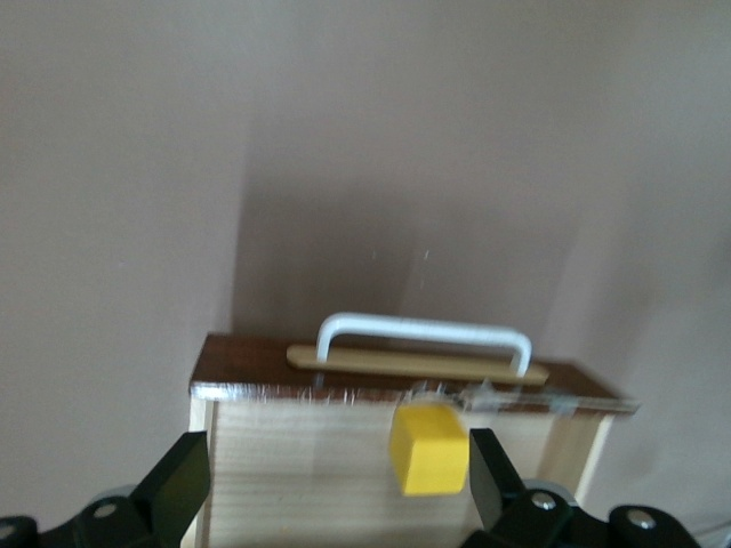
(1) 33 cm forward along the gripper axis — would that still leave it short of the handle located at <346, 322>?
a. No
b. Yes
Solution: a
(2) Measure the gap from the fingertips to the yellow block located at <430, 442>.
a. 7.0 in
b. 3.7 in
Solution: a
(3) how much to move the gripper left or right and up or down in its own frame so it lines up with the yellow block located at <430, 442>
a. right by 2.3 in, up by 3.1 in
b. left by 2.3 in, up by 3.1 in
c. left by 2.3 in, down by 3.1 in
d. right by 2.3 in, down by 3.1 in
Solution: d
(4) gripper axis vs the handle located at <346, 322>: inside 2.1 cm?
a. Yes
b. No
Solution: a
